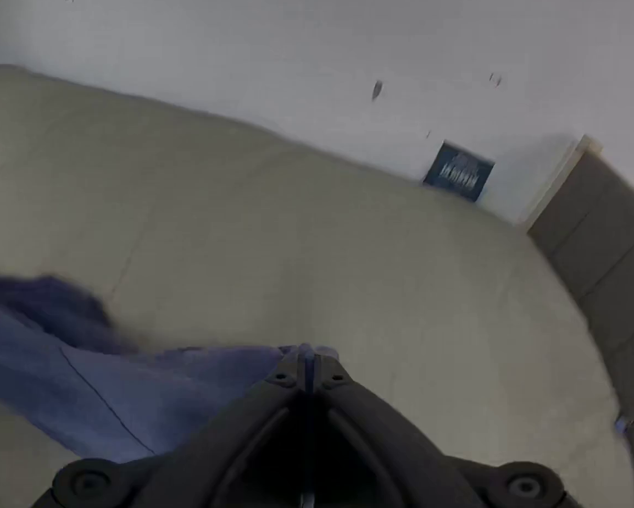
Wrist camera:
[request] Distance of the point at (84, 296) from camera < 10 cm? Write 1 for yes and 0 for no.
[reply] 0
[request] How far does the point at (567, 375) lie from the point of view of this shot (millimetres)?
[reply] roughly 353 mm
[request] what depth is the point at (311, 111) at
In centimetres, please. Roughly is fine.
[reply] roughly 74 cm
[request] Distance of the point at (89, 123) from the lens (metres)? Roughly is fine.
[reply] roughly 0.44 m
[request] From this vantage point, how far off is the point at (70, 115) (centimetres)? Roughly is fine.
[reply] roughly 44 cm
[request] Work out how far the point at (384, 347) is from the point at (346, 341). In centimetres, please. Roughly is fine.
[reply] roughly 4 cm
